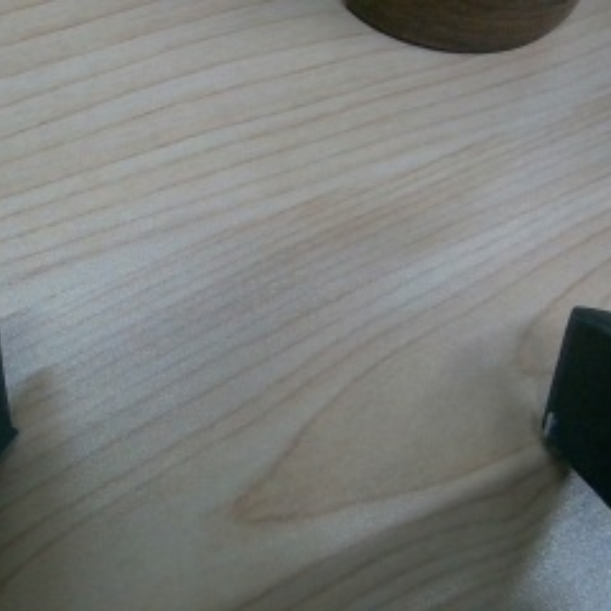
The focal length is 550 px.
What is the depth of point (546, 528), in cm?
8.8
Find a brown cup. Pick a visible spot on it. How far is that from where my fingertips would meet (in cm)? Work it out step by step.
Where the fingertips would meet: pixel (271, 342), depth ≈ 11.4 cm
Brown cup: pixel (462, 26), depth ≈ 12.7 cm
Ahead = object depth - fingertip depth = 12.7 - 11.4 = 1.3 cm
Right of the fingertips ≈ 4.5 cm
Down from the fingertips ≈ -7.2 cm
Total distance = sqrt(ahead^2 + right^2 + down^2) = sqrt(1.3^2 + 4.5^2 + (-7.2)^2) = 8.6 cm
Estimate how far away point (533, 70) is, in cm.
13.1
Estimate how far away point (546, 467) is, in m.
0.092
